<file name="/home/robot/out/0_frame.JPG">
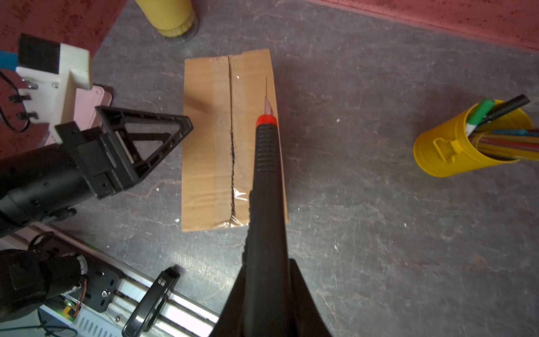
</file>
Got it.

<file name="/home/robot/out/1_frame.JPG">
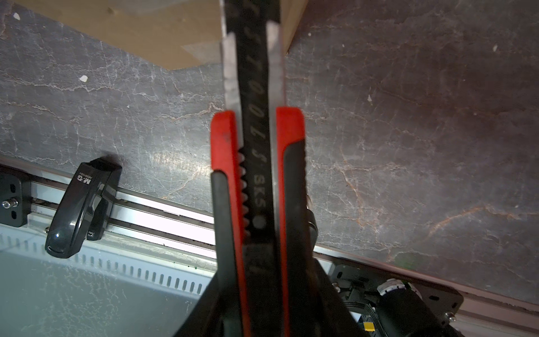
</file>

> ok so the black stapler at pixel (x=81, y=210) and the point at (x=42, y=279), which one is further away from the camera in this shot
the point at (x=42, y=279)
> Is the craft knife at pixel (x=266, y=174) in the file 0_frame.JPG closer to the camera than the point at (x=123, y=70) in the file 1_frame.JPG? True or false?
true
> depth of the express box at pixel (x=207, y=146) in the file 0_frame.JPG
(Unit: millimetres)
252 millimeters
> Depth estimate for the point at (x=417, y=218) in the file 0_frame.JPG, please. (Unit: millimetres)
363 millimeters
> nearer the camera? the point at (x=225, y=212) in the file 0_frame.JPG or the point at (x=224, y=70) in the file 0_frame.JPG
the point at (x=225, y=212) in the file 0_frame.JPG
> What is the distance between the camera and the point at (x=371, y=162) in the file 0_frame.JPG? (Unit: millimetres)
393 millimeters
